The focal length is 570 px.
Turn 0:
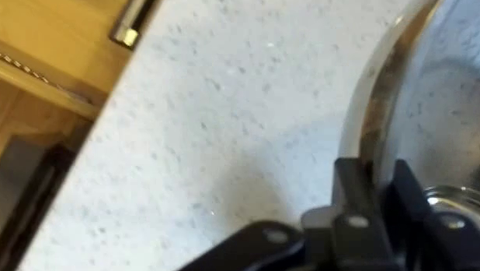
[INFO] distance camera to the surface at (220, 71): 30 cm
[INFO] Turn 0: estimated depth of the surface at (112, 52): 58 cm
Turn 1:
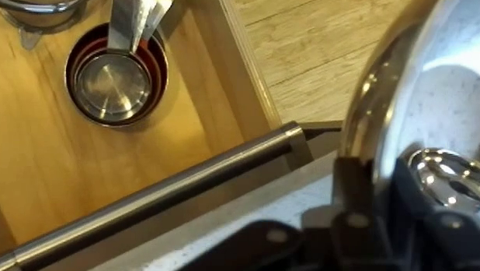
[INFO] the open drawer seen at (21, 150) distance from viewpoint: 50 cm
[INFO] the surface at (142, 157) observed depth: 53 cm
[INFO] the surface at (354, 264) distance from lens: 10 cm
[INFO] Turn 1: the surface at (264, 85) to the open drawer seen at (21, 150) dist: 21 cm
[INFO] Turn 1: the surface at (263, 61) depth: 120 cm
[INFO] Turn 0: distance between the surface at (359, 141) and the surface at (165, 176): 15 cm
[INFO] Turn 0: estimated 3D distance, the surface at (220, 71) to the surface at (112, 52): 31 cm
